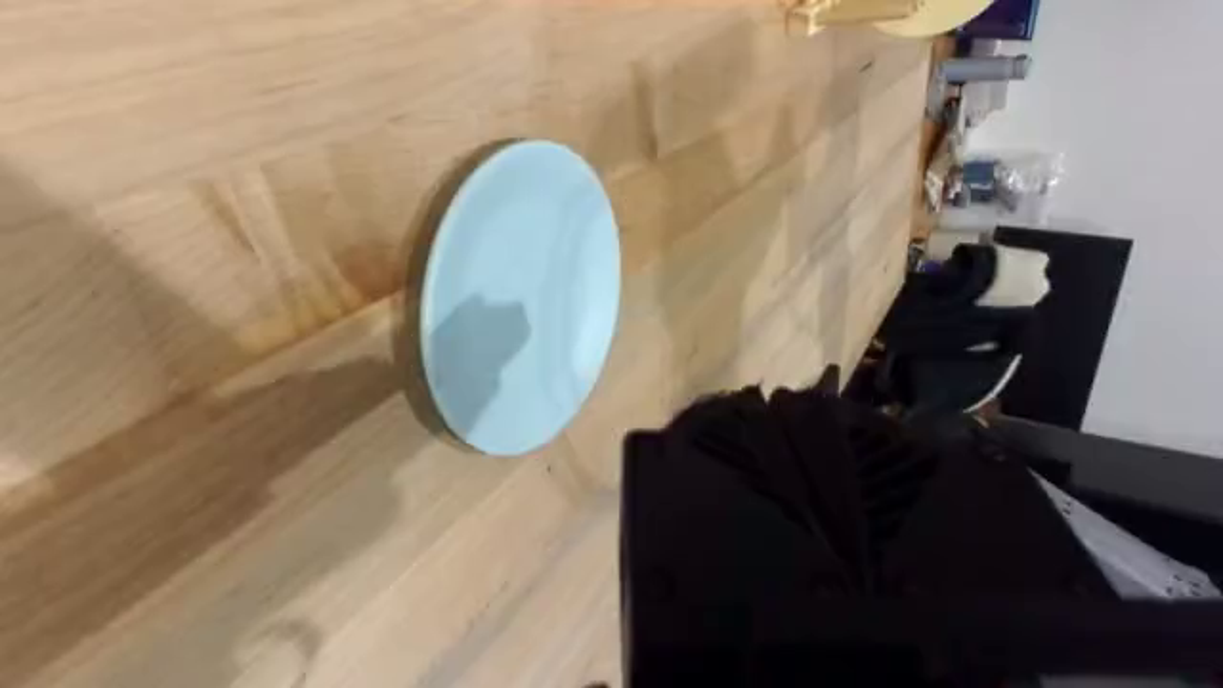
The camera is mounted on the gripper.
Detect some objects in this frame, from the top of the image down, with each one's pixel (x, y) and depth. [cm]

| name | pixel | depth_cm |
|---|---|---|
| clear plastic bag | [1017, 186] | 231.8 |
| light blue plate | [520, 295] | 25.2 |

